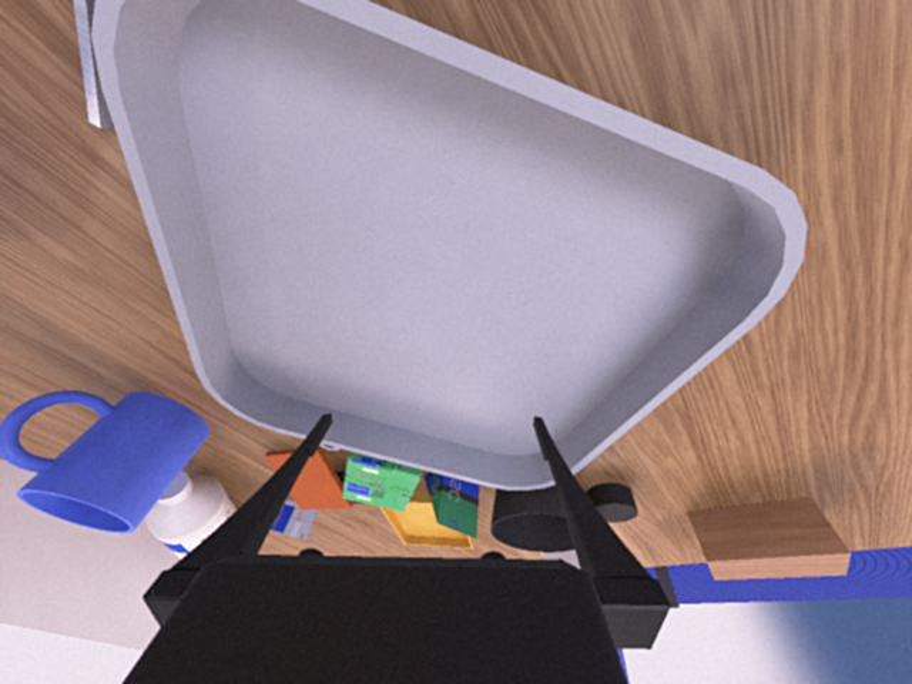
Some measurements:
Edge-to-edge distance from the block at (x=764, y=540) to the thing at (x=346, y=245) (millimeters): 171
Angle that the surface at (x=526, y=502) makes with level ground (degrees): 84
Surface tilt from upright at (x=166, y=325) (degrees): 90
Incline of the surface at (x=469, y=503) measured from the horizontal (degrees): 90
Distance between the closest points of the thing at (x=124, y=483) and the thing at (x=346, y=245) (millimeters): 97
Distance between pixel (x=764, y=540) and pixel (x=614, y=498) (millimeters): 127
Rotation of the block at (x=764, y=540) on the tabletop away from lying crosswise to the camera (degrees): 33
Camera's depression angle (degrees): 49
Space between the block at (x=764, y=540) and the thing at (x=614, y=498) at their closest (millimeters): 63
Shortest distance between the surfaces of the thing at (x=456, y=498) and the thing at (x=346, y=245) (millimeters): 32
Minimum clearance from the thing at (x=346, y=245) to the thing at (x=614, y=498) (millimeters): 74
